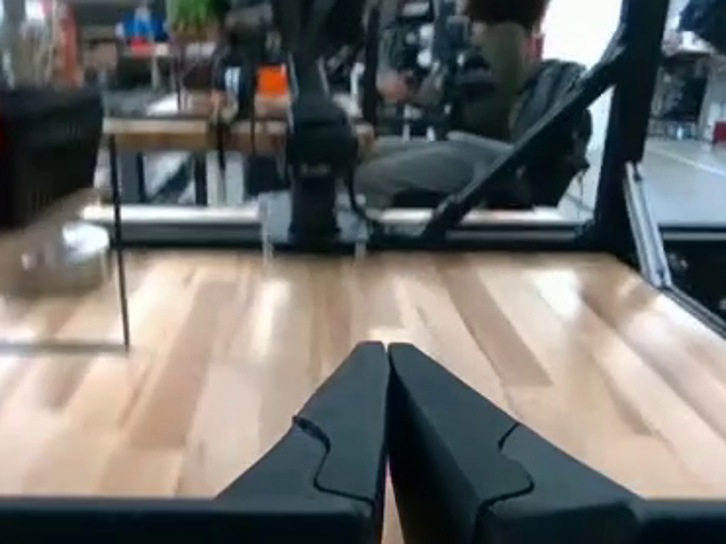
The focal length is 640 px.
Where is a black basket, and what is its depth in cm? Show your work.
Position in the image: (49, 120)
Endpoints: (44, 90), (44, 210)
Apparent size = 210 - 90 = 120 px
Actual size: about 6.5 cm
Depth = focal length * actual size / apparent size = 640 * 6.5 / 120 = 34.7 cm
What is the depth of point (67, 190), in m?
0.38
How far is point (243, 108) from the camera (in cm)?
186.2
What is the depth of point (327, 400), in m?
0.08
